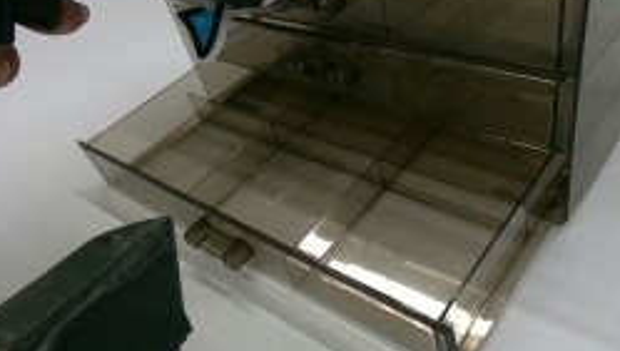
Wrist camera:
Give me the range from the camera to the divided drawer located at (367,212). 24.9 cm
What depth would a depth sensor at the camera report for the surface at (280,334)? 21.1 cm
So is the surface at (504,242) further from the camera than 12 cm, would you say? Yes or no? Yes
Between the surface at (133,339) and the surface at (6,153), which is further from where the shot was taken? The surface at (6,153)
